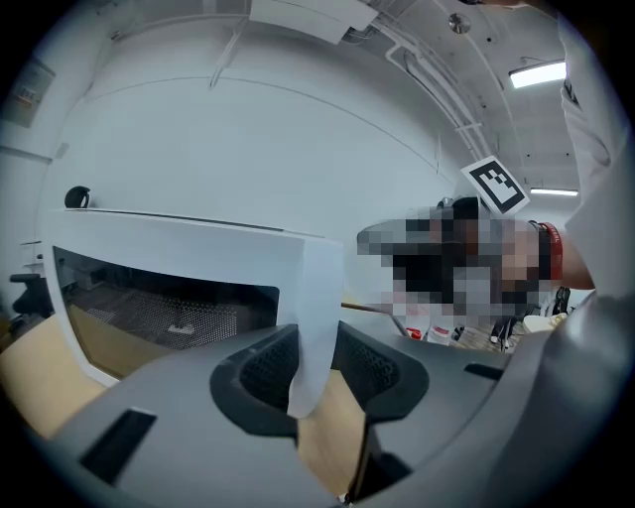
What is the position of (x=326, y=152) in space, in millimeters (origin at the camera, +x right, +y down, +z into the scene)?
(89, -846, 1149)

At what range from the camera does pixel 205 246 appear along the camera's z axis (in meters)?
0.079

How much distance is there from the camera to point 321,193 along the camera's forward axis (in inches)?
47.08

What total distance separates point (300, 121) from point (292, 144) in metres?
0.240

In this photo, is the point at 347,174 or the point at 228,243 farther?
the point at 347,174

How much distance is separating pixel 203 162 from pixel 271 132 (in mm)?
550

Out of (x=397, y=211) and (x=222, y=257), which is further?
(x=397, y=211)

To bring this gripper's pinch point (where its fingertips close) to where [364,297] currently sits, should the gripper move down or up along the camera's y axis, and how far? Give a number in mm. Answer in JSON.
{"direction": "down", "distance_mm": 448}

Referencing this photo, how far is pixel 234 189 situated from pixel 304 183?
1.722 ft

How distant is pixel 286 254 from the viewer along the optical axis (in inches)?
3.61

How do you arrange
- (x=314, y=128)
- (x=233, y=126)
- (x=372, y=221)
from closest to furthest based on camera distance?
(x=233, y=126)
(x=314, y=128)
(x=372, y=221)

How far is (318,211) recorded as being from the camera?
3.979 ft

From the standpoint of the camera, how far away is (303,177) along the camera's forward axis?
111.5cm

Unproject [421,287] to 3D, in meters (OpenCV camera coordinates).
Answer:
(0.129, 0.045, 0.161)

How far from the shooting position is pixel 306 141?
1069mm

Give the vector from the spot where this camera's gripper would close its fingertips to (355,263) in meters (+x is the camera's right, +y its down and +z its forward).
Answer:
(0.372, 0.068, 1.315)

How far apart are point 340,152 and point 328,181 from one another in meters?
0.312

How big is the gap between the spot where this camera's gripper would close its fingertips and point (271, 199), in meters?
1.099

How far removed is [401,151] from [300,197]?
55.37 inches

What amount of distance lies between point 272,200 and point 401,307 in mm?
1545

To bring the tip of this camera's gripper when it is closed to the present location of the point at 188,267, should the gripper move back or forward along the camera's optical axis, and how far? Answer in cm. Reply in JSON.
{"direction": "back", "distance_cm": 3.4}

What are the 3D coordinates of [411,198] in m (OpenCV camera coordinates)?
(1.156, -0.637, 1.604)

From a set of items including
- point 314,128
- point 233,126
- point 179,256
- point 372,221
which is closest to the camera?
point 179,256

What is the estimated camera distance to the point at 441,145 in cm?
175.4

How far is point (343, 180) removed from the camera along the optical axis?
1247 millimetres

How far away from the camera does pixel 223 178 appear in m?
0.906

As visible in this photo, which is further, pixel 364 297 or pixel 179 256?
pixel 364 297
